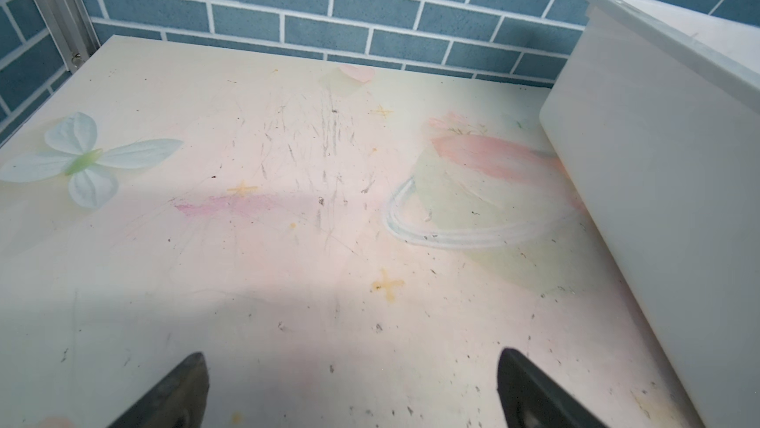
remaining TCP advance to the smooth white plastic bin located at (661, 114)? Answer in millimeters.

156

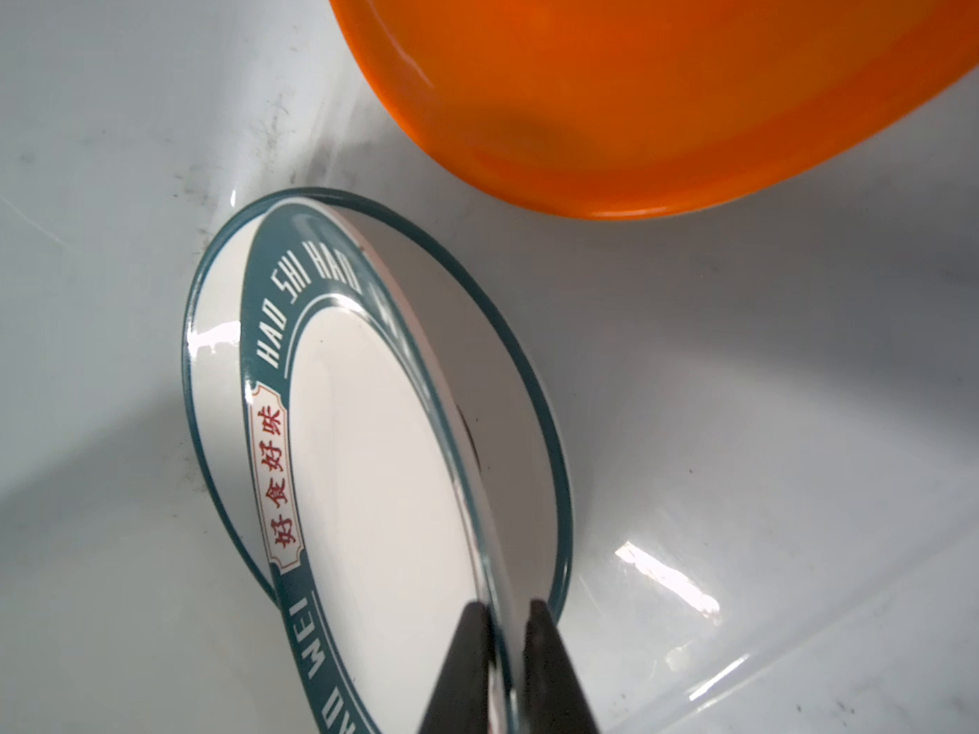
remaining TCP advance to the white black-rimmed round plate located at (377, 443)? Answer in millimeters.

67

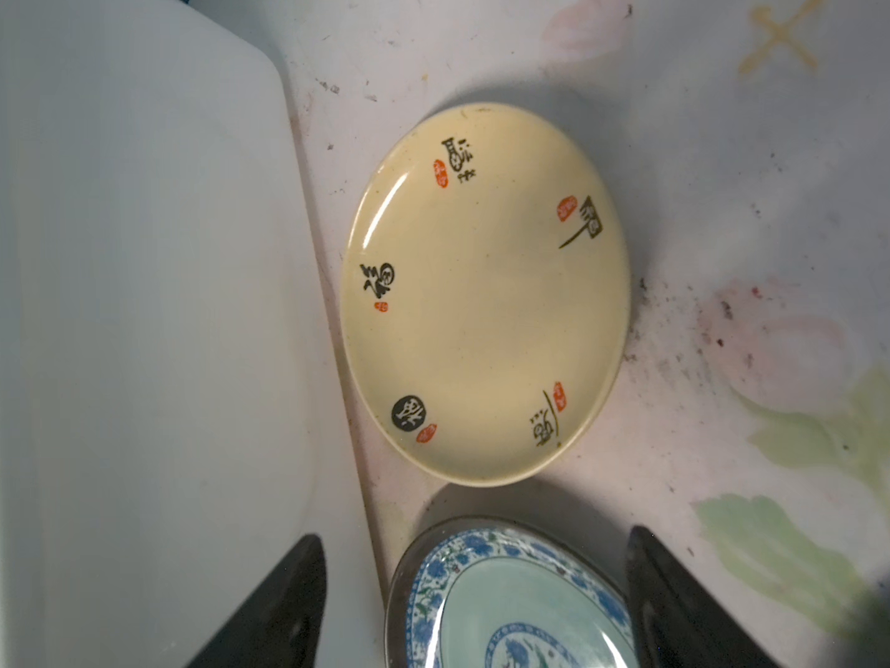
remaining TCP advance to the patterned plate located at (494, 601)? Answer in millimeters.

52

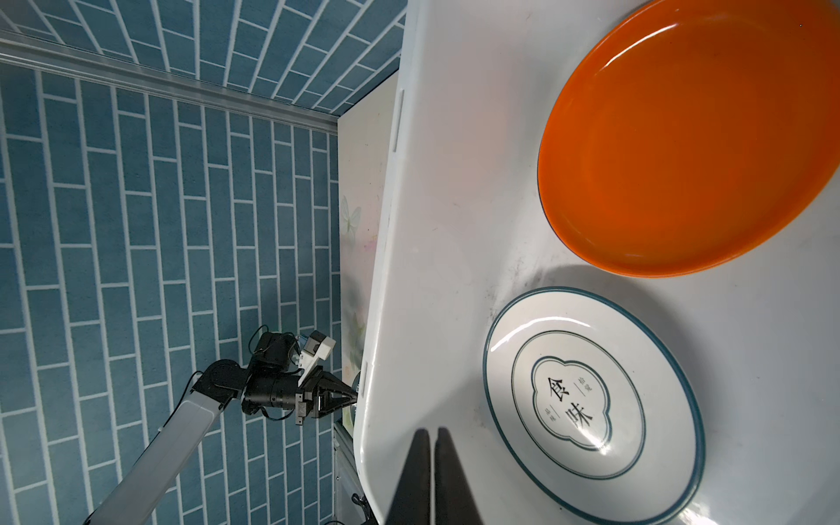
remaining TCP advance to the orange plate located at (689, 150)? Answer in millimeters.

123

